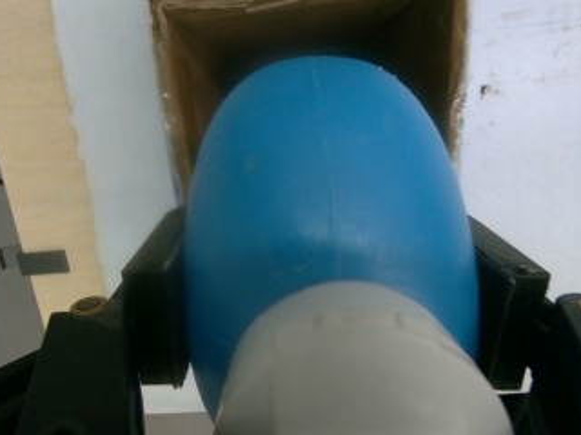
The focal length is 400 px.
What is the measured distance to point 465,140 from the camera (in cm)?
29.2

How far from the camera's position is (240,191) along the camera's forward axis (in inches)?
2.94

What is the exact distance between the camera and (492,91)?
0.930 feet

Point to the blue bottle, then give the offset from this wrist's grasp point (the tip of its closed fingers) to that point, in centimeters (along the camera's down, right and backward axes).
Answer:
(327, 209), offset (-0.9, 0.1, 4.3)

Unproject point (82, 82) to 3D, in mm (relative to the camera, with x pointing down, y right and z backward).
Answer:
(-101, -154, -286)

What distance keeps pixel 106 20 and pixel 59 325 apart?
28.0 centimetres

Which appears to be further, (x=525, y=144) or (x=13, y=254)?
(x=13, y=254)

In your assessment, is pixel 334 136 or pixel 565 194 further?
pixel 565 194

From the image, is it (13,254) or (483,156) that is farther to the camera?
(13,254)

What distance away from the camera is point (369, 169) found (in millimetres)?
74

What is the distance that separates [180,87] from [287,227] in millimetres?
88

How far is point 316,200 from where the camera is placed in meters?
0.071

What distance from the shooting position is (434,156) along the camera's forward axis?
0.082m

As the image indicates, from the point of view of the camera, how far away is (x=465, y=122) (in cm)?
28.9

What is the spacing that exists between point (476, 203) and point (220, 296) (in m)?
0.280

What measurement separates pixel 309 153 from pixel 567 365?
5.6 centimetres

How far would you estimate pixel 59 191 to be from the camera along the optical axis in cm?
32.2

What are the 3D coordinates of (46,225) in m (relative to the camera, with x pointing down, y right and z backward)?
(0.007, -0.211, -0.331)
